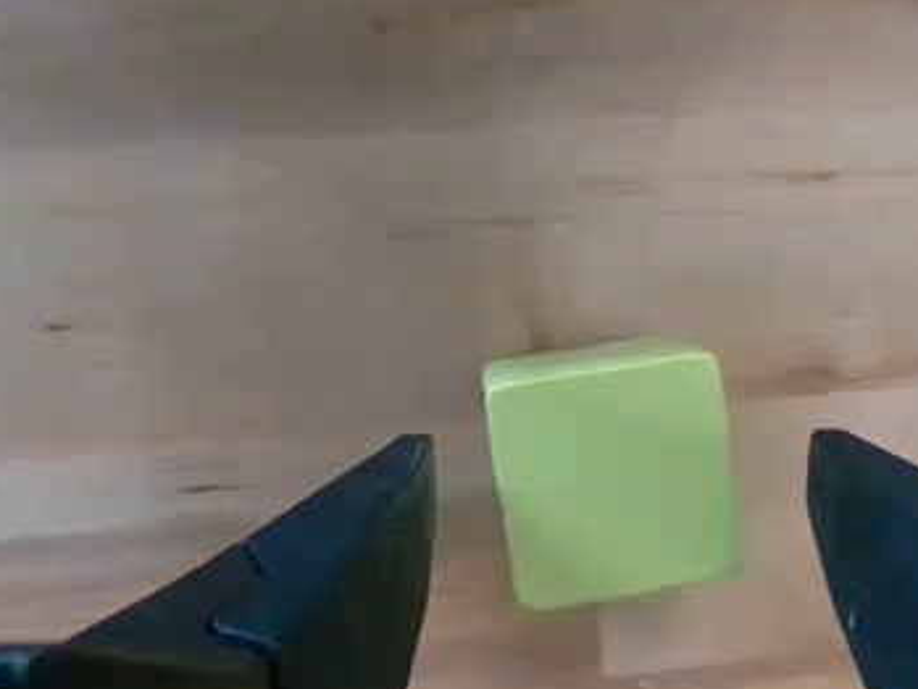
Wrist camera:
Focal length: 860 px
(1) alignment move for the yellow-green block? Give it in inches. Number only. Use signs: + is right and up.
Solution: -0.1, +0.2
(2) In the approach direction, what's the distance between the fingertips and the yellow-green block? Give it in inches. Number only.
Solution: 0.2
